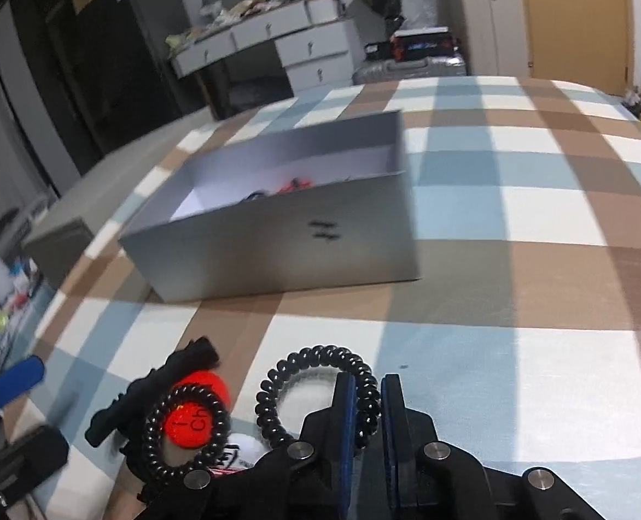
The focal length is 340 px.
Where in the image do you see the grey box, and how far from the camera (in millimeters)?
[306, 241], 170 millimeters

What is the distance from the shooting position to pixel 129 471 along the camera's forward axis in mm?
137

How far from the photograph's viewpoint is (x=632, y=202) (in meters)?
0.163

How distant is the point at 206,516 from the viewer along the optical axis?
0.052 m

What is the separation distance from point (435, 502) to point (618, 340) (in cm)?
12.5

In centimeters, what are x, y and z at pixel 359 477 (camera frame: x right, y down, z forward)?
(1.2, 8.3, 10.9)

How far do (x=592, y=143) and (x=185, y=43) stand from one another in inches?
77.84

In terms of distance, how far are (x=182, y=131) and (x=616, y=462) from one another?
0.687 meters

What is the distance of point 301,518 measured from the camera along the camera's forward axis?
58 mm

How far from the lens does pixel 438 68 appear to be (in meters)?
1.138

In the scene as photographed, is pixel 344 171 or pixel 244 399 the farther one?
pixel 344 171

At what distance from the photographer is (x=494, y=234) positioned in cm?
18.2

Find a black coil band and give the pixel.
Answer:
(286, 375)

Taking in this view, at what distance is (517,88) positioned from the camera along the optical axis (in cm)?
38.4

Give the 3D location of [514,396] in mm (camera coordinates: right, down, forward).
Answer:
(77, 54, 111)

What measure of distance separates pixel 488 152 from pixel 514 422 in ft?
0.766

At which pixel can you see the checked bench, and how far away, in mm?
(606, 247), 146 mm

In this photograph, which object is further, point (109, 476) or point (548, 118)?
point (548, 118)

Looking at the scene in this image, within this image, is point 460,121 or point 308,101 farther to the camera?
point 308,101

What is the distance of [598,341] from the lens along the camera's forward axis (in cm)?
11.1
